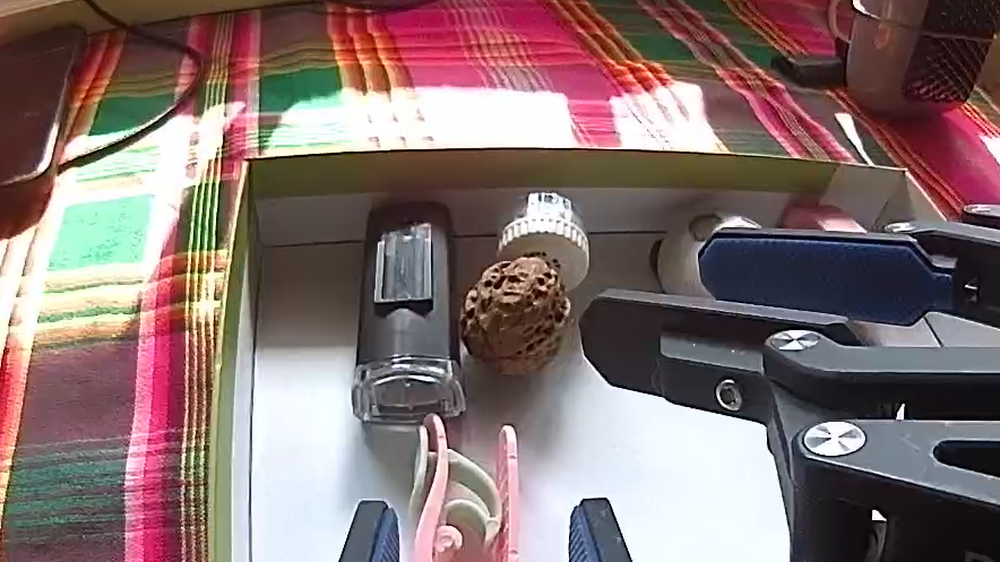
What's the straight distance from the white cap at (546, 225) over to the walnut at (515, 312)?
Options: 3.4 centimetres | 6.2 centimetres
Answer:
3.4 centimetres
depth from camera for the pink holder at (465, 546)
Options: 14.5 centimetres | 3.2 centimetres | 6.8 centimetres | 1.5 centimetres
Answer:
14.5 centimetres
The walnut at (515, 312): how wide?
Options: 2.9 centimetres | 4.8 centimetres
Answer:
2.9 centimetres
